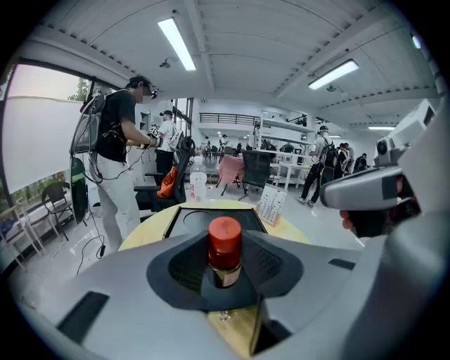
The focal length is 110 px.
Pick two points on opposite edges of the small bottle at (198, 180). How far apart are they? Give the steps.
Actual size: about 17.0 cm
Endpoints: (198, 156), (198, 202)
Apparent size = 202 - 156 = 46 px
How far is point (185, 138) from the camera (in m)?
1.04
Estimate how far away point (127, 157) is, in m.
2.01
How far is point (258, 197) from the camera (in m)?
2.24
